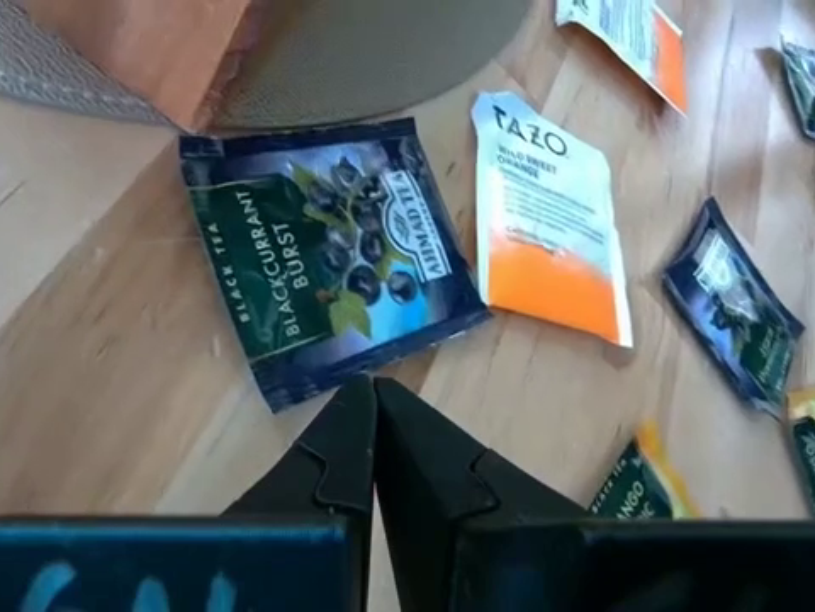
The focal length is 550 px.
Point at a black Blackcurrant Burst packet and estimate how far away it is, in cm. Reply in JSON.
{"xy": [326, 255], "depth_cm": 14.0}
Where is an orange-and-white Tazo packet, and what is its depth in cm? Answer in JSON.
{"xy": [556, 215], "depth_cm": 18.8}
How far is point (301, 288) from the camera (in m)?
0.135
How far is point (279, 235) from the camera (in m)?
0.135
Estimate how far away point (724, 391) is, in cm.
21.5
